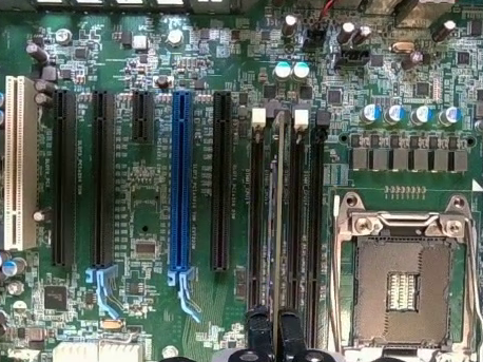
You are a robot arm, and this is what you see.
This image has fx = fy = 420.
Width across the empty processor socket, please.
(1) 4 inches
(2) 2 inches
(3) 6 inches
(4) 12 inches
(2) 2 inches
